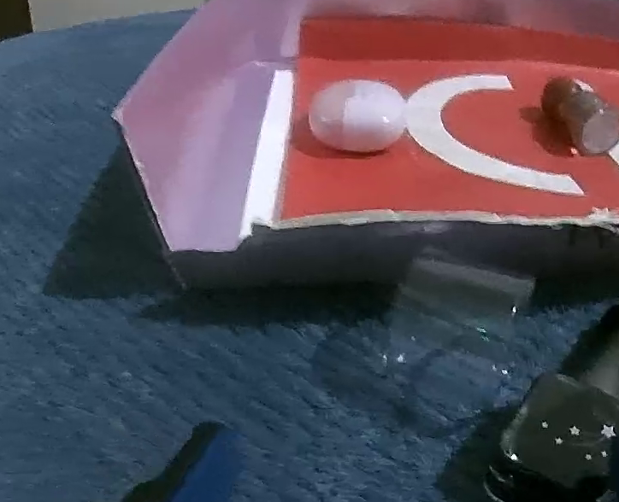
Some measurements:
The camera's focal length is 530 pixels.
Quick one: depth of point (573, 67)? Round it. 13 inches
How much distance separates the camera from point (204, 90)? Round it. 9 inches
Could you estimate how far point (397, 399) is from the camera? Round it. 6 inches
In this picture, how far from the camera is point (591, 379)? Round it. 5 inches
Work out how far point (32, 10) is from point (204, 90). Round it. 57 inches
Between point (32, 10) and point (438, 419), which is at greater depth? point (32, 10)
Camera distance of point (565, 293)? Round it. 7 inches
